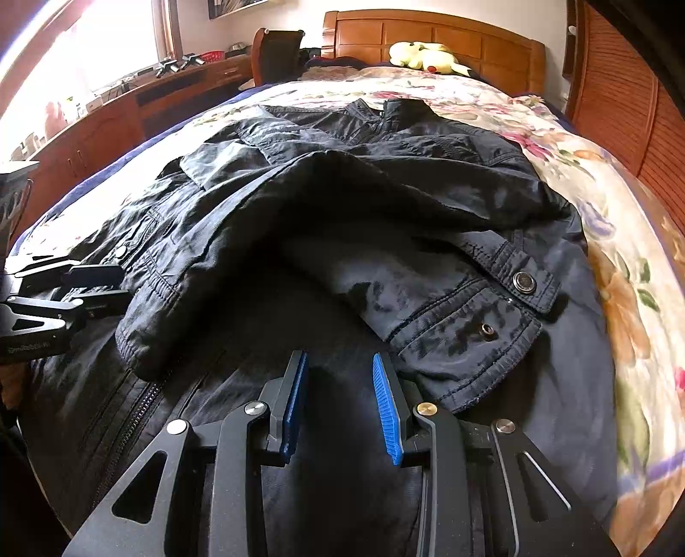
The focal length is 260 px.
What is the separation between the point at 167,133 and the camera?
52.5cm

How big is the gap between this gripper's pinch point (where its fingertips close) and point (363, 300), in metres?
0.033

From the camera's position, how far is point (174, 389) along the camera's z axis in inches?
4.29

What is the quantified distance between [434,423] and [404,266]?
0.087 m

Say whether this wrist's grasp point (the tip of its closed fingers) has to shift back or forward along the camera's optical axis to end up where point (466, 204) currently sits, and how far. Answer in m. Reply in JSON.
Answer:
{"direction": "forward", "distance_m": 0.051}

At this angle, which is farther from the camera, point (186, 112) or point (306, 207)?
point (186, 112)

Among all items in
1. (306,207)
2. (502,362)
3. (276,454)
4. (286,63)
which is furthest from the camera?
(286,63)

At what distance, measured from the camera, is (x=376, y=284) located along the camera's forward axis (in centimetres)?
13.0

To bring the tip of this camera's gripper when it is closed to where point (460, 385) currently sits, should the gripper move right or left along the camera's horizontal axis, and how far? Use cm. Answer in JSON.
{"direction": "right", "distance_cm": 4.9}

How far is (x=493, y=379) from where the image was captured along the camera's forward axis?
95mm

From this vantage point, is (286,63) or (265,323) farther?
(286,63)

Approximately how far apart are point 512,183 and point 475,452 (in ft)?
0.700

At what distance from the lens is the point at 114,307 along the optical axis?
0.425 feet

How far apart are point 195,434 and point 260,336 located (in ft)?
0.223

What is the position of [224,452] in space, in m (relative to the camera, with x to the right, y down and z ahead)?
(-0.031, 0.043, 0.056)

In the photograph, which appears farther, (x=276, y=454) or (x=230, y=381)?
(x=230, y=381)

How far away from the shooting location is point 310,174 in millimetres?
138

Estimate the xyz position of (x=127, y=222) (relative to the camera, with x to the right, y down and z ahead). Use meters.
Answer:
(-0.237, -0.074, 0.217)

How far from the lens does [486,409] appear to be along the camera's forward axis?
0.331ft

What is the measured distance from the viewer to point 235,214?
0.416 feet

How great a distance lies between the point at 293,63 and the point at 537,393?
1676 millimetres

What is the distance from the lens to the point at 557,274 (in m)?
0.144

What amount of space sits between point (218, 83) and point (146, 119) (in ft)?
1.761

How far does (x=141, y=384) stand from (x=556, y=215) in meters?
0.350

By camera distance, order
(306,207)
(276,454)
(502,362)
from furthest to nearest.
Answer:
(306,207), (502,362), (276,454)

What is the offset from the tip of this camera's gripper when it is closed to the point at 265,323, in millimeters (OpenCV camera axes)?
(-40, -18, 5)

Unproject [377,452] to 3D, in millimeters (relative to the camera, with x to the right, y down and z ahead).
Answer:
(15, 67, 93)
